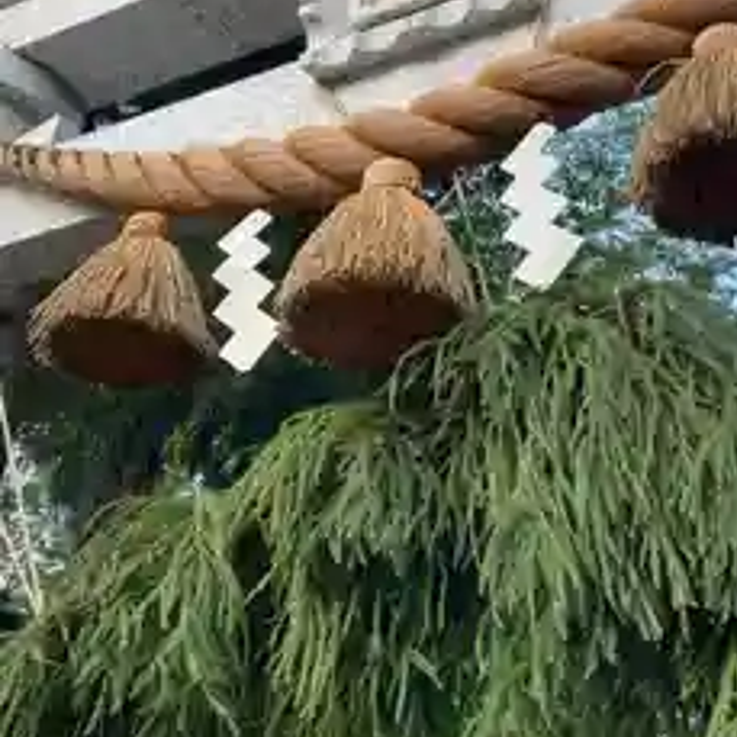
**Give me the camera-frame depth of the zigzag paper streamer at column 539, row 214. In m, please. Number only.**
3.87

